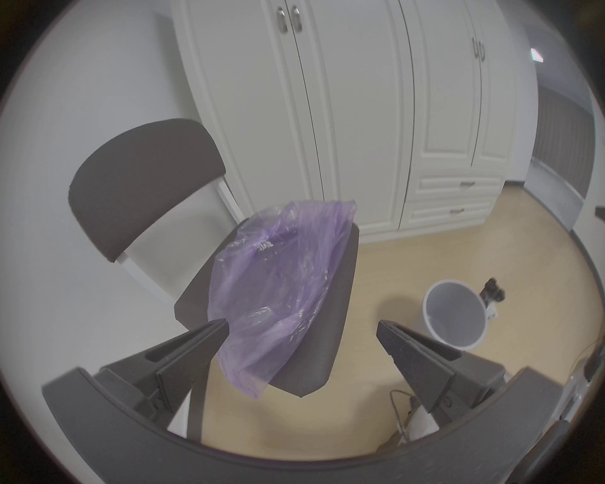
Prompt: Compute the depth of the spot at 250,228 in camera coordinates. Report lengths in cm. Number only.
Response: 34.8

Prompt: Say the depth of the spot at 263,174. Report lengths in cm. Number only.
Response: 63.3

Prompt: Straight-line distance, the spot at 218,131 to the spot at 364,296 (cm)? Number only.
Response: 91.1

